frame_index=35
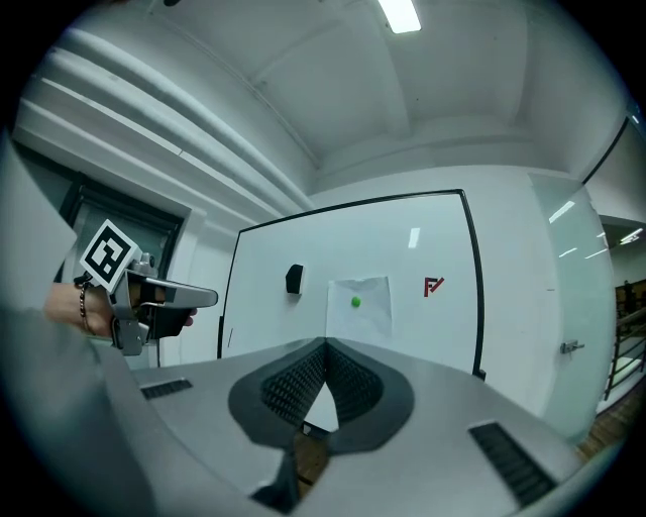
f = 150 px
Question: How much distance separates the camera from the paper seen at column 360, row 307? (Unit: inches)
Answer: 18.8

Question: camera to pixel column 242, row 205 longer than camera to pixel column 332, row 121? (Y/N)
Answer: N

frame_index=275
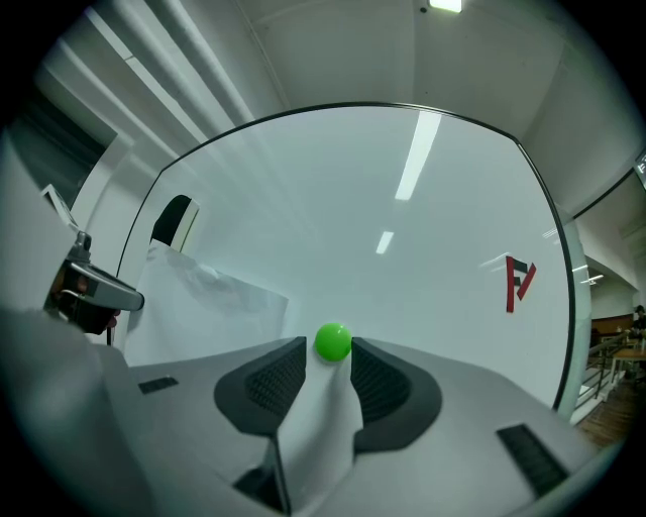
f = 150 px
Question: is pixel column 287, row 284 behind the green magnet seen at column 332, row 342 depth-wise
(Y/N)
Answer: Y

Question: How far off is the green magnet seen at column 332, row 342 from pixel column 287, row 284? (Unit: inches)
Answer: 2.6

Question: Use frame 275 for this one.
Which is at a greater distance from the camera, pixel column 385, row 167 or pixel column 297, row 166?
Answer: pixel column 297, row 166

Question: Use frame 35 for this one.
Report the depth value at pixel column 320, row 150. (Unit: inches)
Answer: 79.0

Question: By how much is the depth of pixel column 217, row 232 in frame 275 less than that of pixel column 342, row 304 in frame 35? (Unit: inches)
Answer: 12.8

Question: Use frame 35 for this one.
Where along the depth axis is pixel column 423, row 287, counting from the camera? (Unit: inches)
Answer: 16.2

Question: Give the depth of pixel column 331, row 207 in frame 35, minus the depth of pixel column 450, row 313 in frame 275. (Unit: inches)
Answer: 21.3

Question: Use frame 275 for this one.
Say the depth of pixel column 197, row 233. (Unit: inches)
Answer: 7.7

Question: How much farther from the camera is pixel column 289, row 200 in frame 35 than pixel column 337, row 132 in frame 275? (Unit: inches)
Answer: 37.4

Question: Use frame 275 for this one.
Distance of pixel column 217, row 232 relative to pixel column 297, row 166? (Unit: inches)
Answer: 5.6

